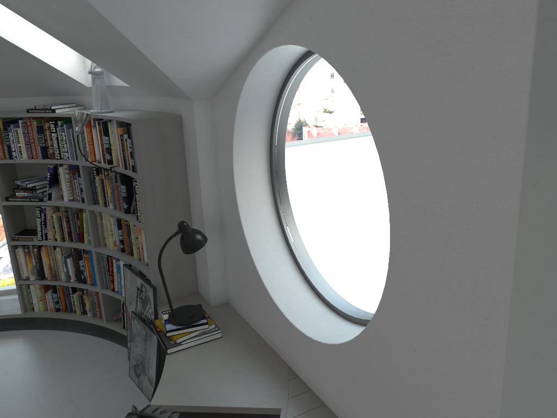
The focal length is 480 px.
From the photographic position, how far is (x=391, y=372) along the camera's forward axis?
1920 millimetres

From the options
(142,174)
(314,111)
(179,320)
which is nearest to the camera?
(179,320)

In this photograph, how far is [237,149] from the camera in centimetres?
301

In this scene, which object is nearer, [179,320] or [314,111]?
[179,320]

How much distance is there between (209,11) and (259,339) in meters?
1.99

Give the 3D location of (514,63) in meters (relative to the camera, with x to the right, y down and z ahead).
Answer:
(0.60, -0.34, 1.24)

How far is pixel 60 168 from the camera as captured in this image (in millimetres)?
4158

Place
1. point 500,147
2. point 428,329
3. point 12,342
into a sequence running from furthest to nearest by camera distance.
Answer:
point 12,342 > point 428,329 > point 500,147

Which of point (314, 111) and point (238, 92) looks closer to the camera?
point (238, 92)

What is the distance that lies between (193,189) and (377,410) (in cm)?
194

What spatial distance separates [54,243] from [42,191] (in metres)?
0.47

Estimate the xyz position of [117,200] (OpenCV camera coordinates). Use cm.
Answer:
(-128, 4, 385)

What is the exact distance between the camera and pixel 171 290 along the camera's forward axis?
361 centimetres

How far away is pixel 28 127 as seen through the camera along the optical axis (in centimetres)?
409

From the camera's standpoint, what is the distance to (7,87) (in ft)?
13.8

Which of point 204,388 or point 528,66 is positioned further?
point 204,388

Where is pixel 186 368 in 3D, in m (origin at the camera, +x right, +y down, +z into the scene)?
(-0.53, 1.01, 2.80)

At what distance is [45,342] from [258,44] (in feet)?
11.6

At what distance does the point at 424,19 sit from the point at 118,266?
10.9 ft

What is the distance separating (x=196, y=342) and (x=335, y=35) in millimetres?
2058

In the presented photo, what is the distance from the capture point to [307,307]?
2786mm

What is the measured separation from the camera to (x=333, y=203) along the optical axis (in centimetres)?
2050

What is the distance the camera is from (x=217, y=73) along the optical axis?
108 inches
